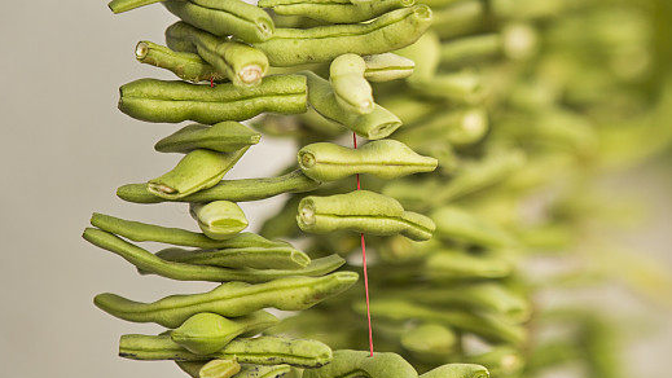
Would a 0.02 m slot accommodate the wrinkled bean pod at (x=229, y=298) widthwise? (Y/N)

Y

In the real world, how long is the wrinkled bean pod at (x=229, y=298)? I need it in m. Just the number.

0.075

